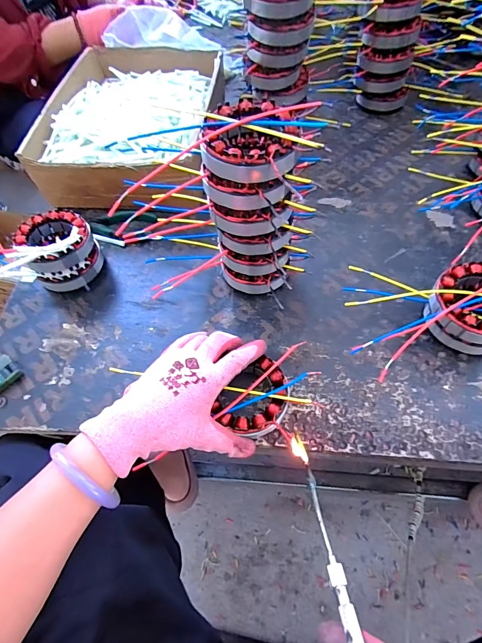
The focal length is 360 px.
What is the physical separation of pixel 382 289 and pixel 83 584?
1.389ft

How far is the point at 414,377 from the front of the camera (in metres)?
0.388

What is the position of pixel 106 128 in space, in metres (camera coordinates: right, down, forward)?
(-0.188, -0.270, 0.504)

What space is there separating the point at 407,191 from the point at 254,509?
730 millimetres

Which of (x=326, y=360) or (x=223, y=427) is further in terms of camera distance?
(x=326, y=360)

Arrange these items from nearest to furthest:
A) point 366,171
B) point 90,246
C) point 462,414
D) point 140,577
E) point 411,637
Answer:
point 140,577 → point 462,414 → point 90,246 → point 366,171 → point 411,637

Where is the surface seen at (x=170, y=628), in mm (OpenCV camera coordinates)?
(-68, 294, 344)

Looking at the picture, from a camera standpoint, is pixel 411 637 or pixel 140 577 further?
pixel 411 637

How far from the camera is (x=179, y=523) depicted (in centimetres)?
83.1

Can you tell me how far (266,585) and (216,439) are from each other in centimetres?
62.8

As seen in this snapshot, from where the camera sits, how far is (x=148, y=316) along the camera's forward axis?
17.64 inches

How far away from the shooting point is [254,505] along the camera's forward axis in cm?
83.5

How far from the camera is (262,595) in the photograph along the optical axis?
0.748 metres

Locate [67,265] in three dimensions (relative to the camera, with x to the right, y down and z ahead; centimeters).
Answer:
(-20.7, -6.7, 43.0)

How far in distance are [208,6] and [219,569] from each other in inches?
52.07

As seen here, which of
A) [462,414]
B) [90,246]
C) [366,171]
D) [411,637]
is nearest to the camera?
[462,414]

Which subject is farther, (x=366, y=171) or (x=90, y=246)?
(x=366, y=171)

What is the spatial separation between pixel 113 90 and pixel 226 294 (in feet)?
1.359

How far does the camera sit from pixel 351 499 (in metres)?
0.818

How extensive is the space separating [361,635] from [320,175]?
1.823 ft

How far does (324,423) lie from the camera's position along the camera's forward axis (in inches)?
14.47

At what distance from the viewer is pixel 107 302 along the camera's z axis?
46.7 centimetres

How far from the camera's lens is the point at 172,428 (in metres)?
0.296
